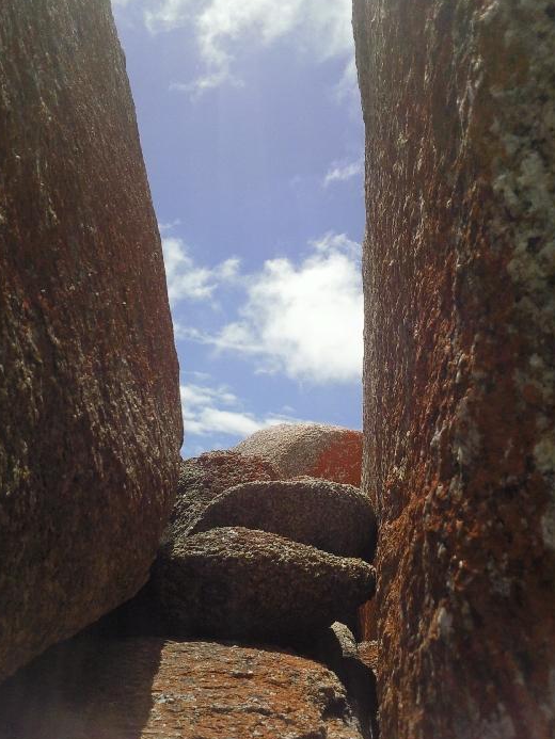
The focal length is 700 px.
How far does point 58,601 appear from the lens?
69.2 inches

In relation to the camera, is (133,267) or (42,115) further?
(133,267)

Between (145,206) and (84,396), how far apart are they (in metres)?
1.26

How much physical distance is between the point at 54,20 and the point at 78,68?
18 cm

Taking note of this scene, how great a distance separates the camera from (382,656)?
68.0 inches

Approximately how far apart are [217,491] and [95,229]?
62.3 inches

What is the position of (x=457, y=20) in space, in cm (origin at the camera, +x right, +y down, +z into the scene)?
(37, -73, 146)

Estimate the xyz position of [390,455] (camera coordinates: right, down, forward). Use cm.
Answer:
(34, 26, 211)

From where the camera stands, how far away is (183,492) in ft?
11.1

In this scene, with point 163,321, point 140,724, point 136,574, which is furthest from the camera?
point 163,321

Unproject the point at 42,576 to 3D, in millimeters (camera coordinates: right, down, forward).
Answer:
(-550, 484, 1651)

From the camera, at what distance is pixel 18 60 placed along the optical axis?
1.76 metres

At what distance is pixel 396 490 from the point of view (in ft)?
6.28

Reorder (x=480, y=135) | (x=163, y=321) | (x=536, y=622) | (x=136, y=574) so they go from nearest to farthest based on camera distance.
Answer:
(x=536, y=622) → (x=480, y=135) → (x=136, y=574) → (x=163, y=321)

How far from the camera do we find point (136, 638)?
2.37m

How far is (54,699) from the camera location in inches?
76.0

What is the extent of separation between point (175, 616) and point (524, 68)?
81.0 inches

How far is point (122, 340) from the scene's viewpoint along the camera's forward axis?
2248mm

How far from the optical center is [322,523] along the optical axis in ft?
9.30

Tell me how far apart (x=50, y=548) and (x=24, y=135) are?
1.01m

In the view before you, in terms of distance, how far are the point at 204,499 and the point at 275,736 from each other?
5.13 feet

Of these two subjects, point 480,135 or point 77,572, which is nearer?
point 480,135

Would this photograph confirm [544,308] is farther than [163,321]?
No
